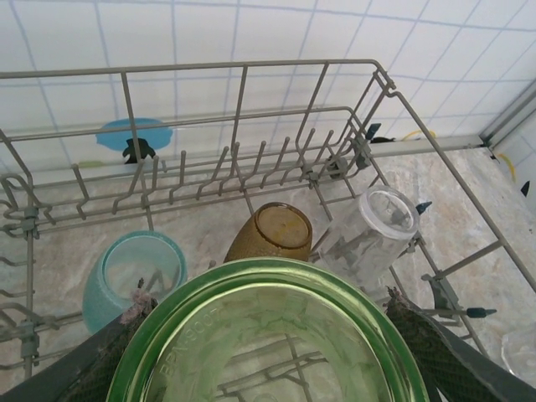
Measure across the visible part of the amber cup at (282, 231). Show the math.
Real size ≈ 6.0 cm
Edge pixels: (239, 232), (312, 231)
Apparent size = √((312 - 239)² + (232 - 231)²) = 73 px
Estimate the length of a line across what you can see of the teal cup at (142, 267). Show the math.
Real size ≈ 7.1 cm
Edge pixels: (82, 296), (180, 250)
Apparent size = √((180 - 82)² + (296 - 250)²) = 108 px
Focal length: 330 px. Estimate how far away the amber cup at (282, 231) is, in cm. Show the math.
Distance = focal length × real size / apparent size = 330 × 6.0 / 73 = 27.1 cm
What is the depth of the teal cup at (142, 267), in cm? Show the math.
Distance = focal length × real size / apparent size = 330 × 7.1 / 108 = 21.7 cm
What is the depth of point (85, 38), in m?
0.297
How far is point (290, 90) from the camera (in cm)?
41.6
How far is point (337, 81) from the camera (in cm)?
42.4
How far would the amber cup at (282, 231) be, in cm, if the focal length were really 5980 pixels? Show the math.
Distance = focal length × real size / apparent size = 5980 × 6.0 / 73 = 491.5 cm
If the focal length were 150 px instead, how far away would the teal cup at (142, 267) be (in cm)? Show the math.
Distance = focal length × real size / apparent size = 150 × 7.1 / 108 = 9.9 cm
